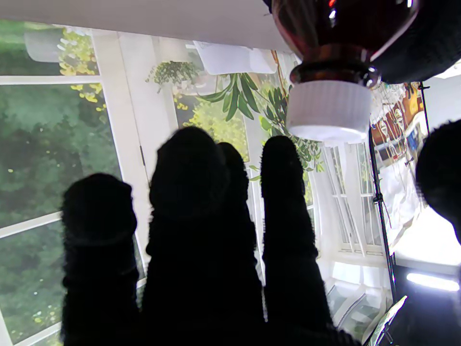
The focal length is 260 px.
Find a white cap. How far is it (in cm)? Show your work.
Pixel: (328, 109)
Opposite edges: (327, 140), (330, 80)
Size in pixels = √((330 − 327)² + (140 − 80)²) = 60 px
Real size ≈ 2.4 cm
Distance = focal length × real size ÷ size in pixels = 260 × 2.4 ÷ 60 = 10.4 cm
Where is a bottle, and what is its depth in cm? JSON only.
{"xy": [339, 32], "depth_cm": 9.3}
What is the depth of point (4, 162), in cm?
36.6
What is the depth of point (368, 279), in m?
1.13
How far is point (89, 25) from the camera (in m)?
0.42
